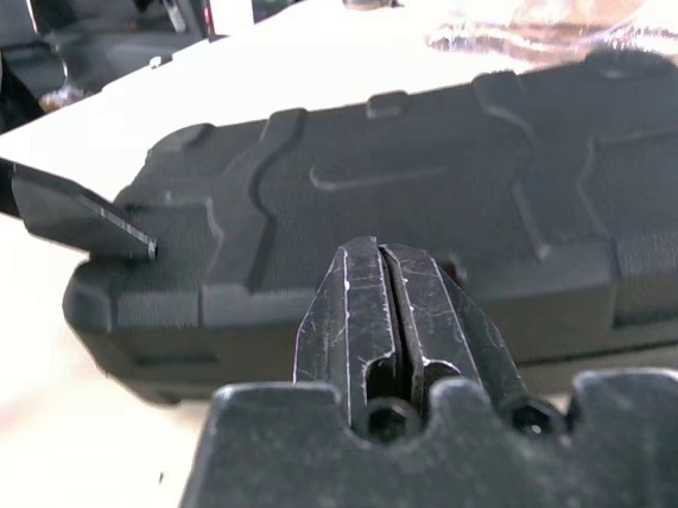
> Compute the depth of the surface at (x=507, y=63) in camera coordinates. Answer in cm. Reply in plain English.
The distance between the lens and the surface at (x=507, y=63) is 34.0 centimetres.
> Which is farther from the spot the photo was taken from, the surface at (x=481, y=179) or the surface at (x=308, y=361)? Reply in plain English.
Of the surface at (x=481, y=179) and the surface at (x=308, y=361), the one farther from the camera is the surface at (x=481, y=179).
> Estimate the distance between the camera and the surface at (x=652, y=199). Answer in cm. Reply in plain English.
The surface at (x=652, y=199) lies at roughly 12.2 centimetres from the camera.
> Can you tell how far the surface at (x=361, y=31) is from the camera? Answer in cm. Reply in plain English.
From where the picture was taken, the surface at (x=361, y=31) is about 51.0 centimetres away.
